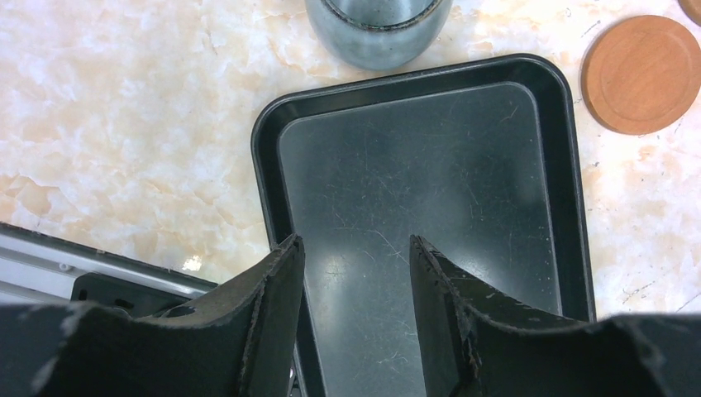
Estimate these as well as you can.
Q: Does the spot at pixel (133, 50) lie beyond 20 centimetres of the camera?
A: Yes
Q: Tell me if the spot at pixel (331, 85) is farther away than the spot at pixel (531, 320).
A: Yes
Q: how far is it the spot at pixel (133, 50) to the spot at pixel (299, 164)
Use centimetres. No need to be exact. Don't use digits.
A: Sixteen centimetres
Q: Along the viewing direction, how far away is the spot at pixel (436, 241) in centimetres? No need to be exact. Don't use digits.
A: Thirty centimetres
Q: distance camera the spot at pixel (299, 164)
Use centimetres. No need to be exact. Don't use digits.
A: Twenty-nine centimetres
